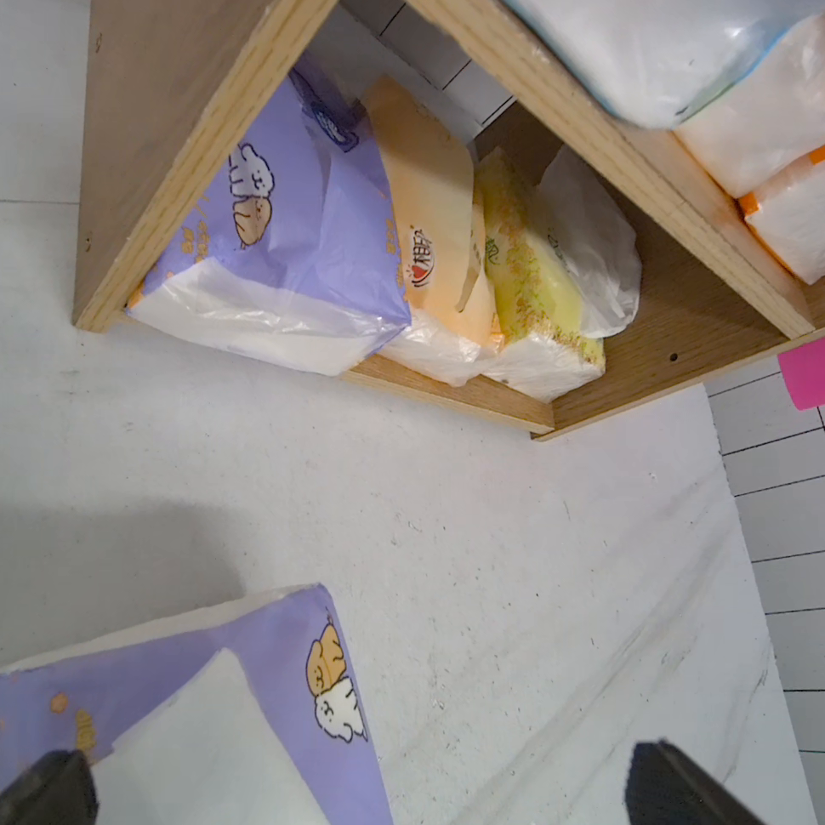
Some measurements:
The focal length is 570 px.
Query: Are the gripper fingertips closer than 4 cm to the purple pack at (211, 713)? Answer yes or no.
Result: No.
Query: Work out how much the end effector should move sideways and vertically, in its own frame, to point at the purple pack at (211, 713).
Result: Left: 3.1 cm, down: 3.0 cm.
